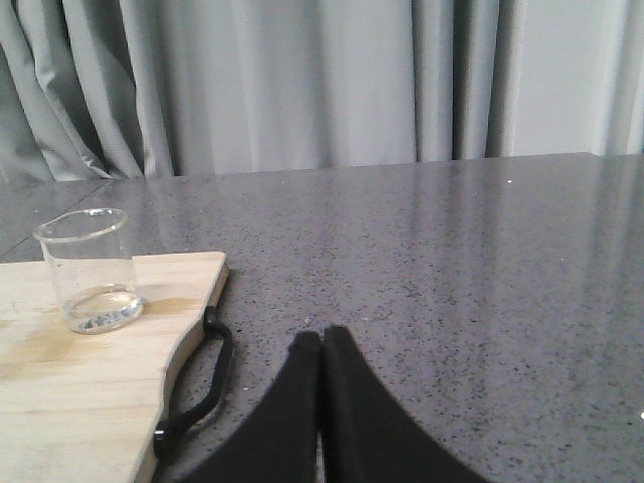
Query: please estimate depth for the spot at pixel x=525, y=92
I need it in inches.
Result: It's 26.5 in away.
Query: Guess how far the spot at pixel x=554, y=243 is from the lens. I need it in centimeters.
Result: 41.7 cm or so.
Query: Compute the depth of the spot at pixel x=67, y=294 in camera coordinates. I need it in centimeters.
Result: I'd estimate 28.0 cm.
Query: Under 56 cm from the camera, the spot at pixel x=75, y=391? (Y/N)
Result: Y
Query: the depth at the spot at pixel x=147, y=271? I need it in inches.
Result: 14.3 in or so.
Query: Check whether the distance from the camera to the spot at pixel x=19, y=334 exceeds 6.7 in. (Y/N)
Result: Y
